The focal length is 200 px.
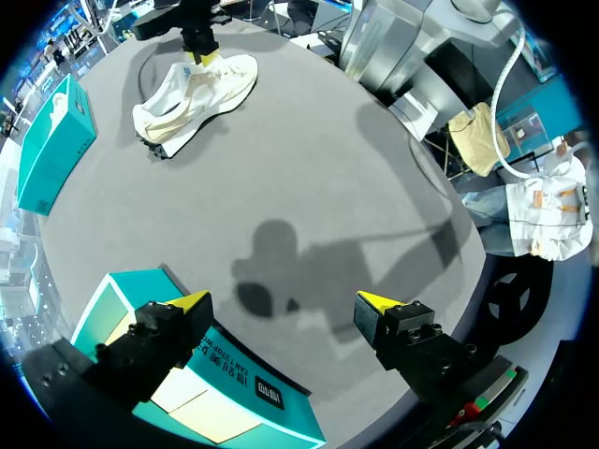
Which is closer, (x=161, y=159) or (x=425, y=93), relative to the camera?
(x=161, y=159)

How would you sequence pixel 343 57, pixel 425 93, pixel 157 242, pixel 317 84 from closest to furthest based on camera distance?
pixel 157 242 → pixel 317 84 → pixel 343 57 → pixel 425 93

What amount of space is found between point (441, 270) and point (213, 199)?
512 mm

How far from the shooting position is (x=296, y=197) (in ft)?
1.098

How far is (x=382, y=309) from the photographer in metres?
0.085

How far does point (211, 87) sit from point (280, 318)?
1.360ft

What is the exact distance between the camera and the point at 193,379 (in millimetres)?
143

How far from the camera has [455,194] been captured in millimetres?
408

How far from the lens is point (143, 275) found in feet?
0.697

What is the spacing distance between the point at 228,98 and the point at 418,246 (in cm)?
49.0

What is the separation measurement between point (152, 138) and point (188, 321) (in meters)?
0.318

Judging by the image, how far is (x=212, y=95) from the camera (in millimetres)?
276

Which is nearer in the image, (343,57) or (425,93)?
(343,57)

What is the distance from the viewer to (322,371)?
0.968ft

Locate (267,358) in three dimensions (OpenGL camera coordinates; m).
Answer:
(-0.046, -0.234, -0.285)

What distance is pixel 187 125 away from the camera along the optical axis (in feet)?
0.939

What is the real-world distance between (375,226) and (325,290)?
151 millimetres

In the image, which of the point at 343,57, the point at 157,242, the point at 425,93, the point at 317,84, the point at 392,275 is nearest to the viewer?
the point at 157,242

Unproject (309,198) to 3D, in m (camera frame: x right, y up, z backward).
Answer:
(0.027, 0.044, -0.338)

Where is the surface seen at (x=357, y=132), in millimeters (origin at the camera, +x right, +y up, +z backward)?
(136, 197, -377)

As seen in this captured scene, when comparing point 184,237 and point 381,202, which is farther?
point 381,202

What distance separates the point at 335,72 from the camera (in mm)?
402

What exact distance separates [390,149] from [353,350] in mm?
430
